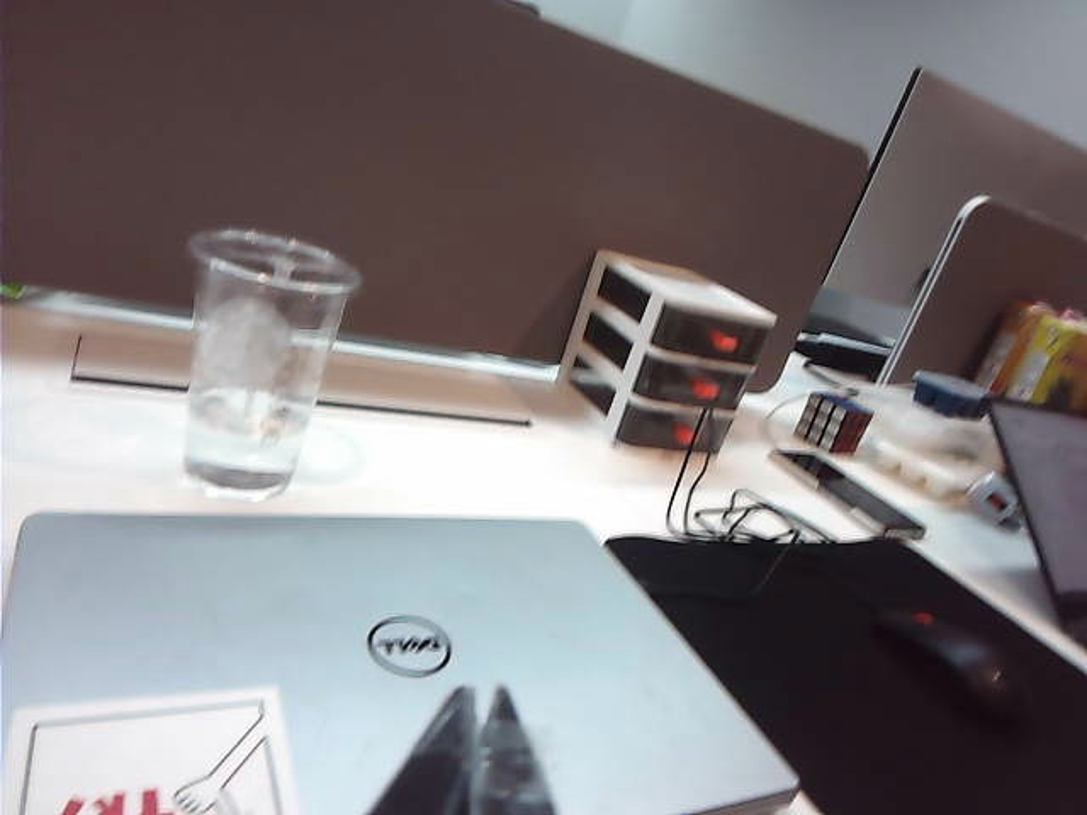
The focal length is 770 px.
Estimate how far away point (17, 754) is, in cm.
25.7
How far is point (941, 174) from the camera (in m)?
1.32
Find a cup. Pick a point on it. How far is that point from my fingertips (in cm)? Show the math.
Where the fingertips would meet: pixel (482, 718), depth ≈ 9.5 cm
Cup: pixel (274, 292), depth ≈ 41.7 cm
Ahead = object depth - fingertip depth = 41.7 - 9.5 = 32.2 cm
Right of the fingertips ≈ -14.4 cm
Down from the fingertips ≈ -10.1 cm
Straight-line distance = √(ahead² + right² + down²) = √(32.2² + (-14.4)² + (-10.1)²) = 36.7 cm
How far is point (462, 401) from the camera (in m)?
0.74
